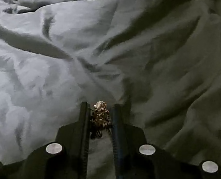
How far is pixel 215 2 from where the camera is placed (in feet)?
0.90

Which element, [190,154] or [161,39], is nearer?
[190,154]

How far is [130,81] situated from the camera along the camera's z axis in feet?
0.69

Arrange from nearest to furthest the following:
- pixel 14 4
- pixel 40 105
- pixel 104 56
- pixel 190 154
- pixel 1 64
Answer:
1. pixel 190 154
2. pixel 40 105
3. pixel 104 56
4. pixel 1 64
5. pixel 14 4

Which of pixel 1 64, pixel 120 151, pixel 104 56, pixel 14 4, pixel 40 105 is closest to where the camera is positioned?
pixel 120 151

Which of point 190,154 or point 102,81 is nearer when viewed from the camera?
point 190,154

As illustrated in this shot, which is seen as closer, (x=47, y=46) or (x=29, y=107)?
(x=29, y=107)

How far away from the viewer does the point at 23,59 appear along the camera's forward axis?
0.812ft

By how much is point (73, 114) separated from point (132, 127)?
103 mm

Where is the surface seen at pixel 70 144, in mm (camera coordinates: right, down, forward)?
(-17, 25, 87)

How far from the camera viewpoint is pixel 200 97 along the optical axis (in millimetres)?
183

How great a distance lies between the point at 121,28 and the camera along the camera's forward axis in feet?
0.81

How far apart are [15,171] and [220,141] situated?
0.483 feet

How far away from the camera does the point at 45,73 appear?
0.748ft

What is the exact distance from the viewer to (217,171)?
0.07m

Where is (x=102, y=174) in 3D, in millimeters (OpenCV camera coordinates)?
(-6, 72, 162)

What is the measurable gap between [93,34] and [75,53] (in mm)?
35

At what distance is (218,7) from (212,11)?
0.03 meters

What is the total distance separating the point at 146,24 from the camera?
252mm

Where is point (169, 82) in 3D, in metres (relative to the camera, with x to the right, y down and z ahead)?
(0.062, -0.006, 0.209)

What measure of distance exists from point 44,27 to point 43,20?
1.7cm

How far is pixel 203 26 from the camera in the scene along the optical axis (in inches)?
9.00

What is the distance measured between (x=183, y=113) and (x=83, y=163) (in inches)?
5.23
